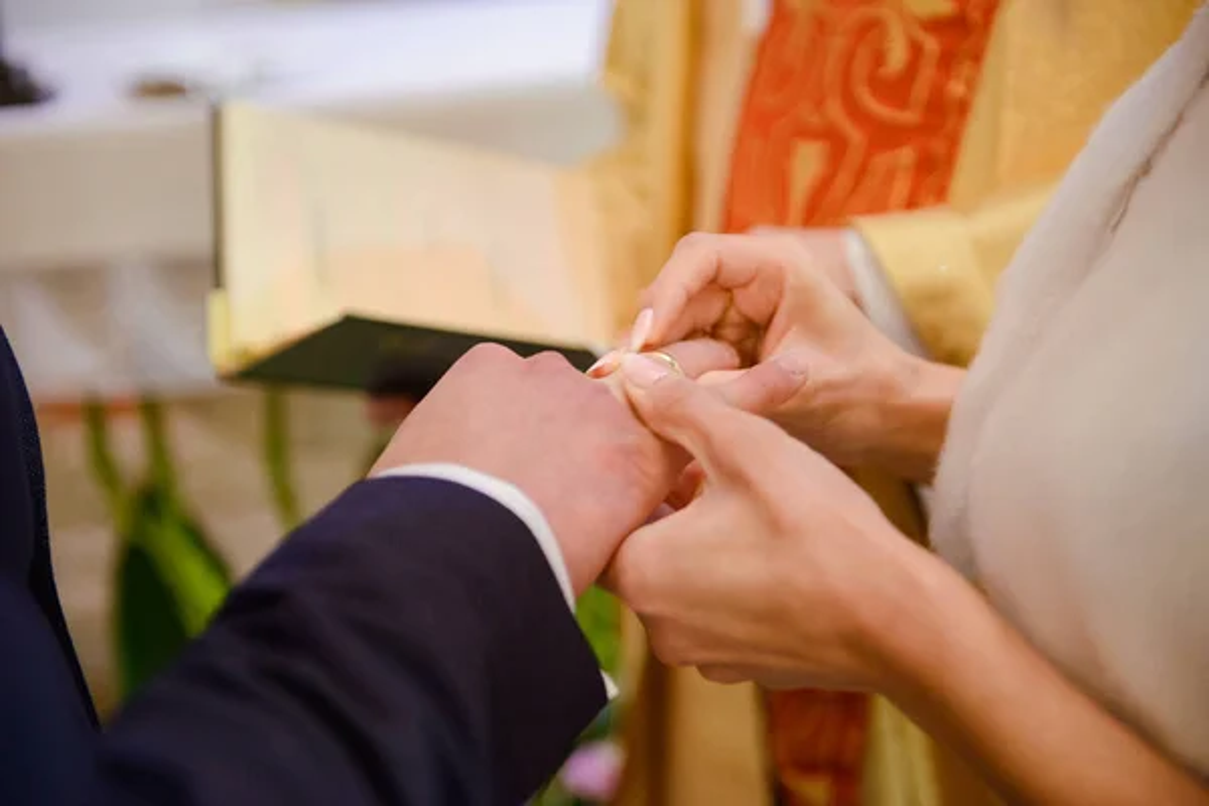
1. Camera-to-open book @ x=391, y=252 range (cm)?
80.5 centimetres
